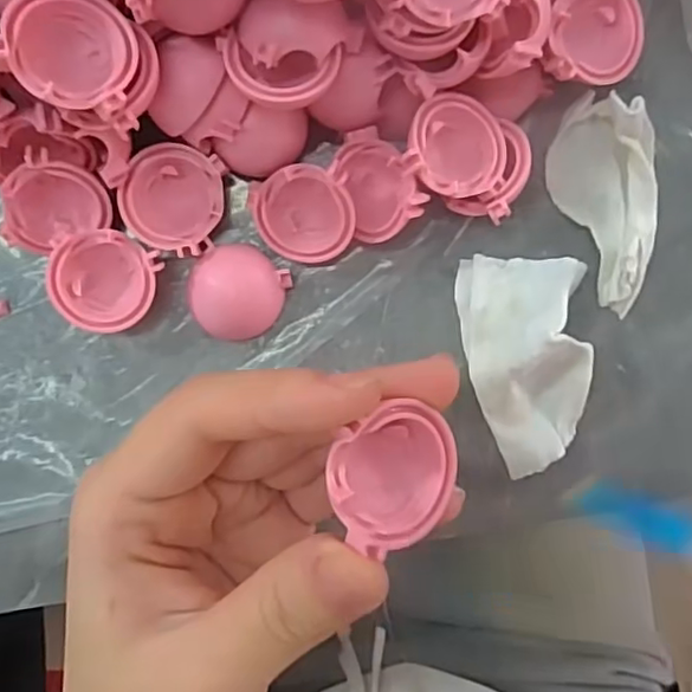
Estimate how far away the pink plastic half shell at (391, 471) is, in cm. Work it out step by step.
Edge pixels: (382, 403), (382, 562)
Actual size ≈ 3.4 cm
Size in pixels = 562 − 403 = 159 px
Focal length ≈ 690 px
Depth = focal length × actual size / size in pixels = 690 × 3.4 / 159 = 14.8 cm
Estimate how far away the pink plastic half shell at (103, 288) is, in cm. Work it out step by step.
Edge pixels: (45, 268), (161, 268)
Actual size ≈ 3.4 cm
Size in pixels = 161 − 45 = 116 px
Depth = focal length × actual size / size in pixels = 690 × 3.4 / 116 = 20.2 cm
